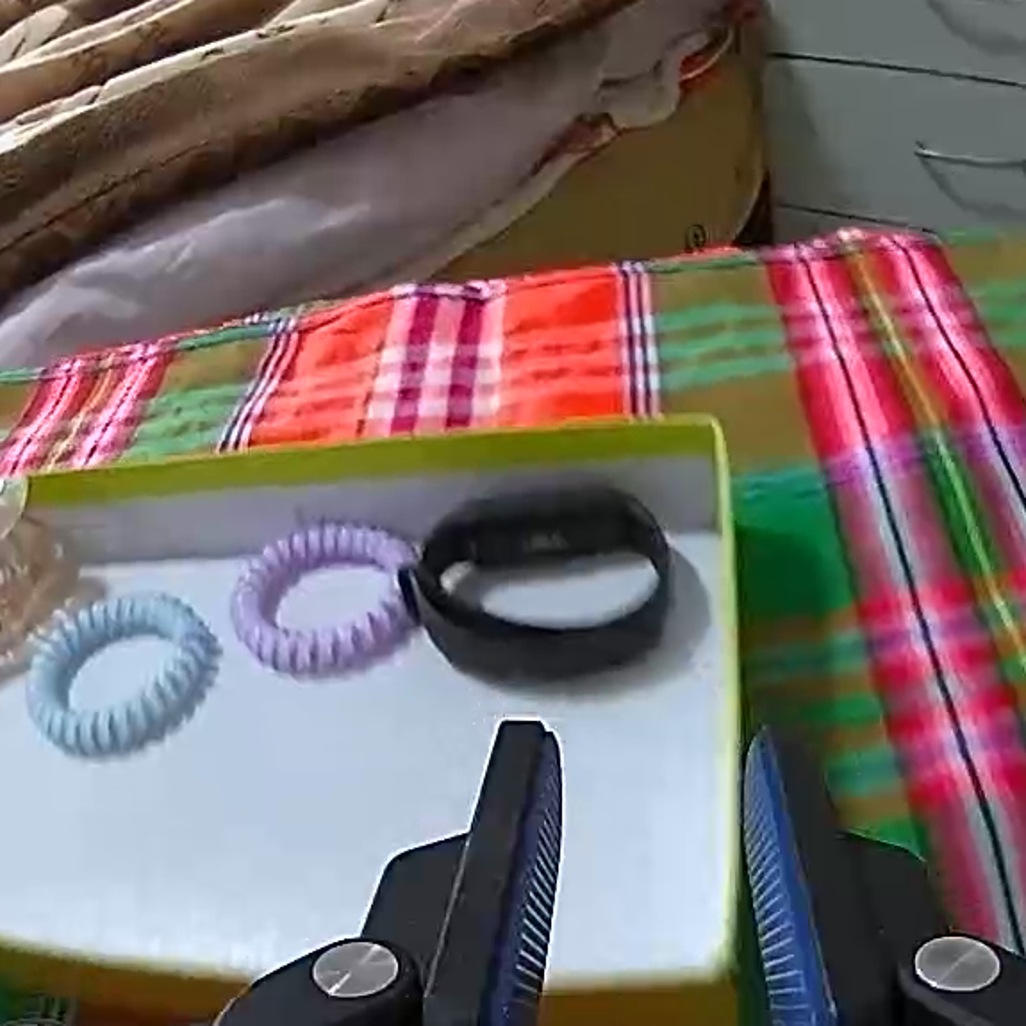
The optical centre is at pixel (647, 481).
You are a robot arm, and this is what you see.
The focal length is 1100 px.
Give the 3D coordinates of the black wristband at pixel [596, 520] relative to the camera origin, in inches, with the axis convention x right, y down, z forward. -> (-0.5, 0.4, 10.9)
